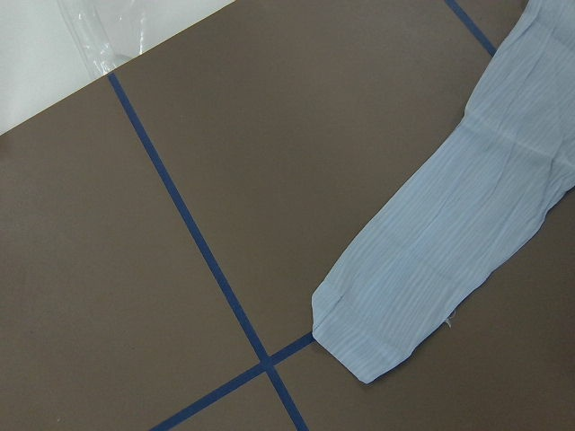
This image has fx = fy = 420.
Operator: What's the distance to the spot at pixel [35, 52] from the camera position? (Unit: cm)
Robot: 65.2
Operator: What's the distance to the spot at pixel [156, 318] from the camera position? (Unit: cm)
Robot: 44.8
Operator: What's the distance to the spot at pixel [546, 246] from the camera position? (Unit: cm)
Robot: 43.0
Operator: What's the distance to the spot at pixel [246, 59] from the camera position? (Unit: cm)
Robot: 51.0
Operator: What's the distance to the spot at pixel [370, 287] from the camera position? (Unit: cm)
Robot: 43.4
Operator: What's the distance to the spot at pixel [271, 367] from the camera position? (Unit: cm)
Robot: 42.6
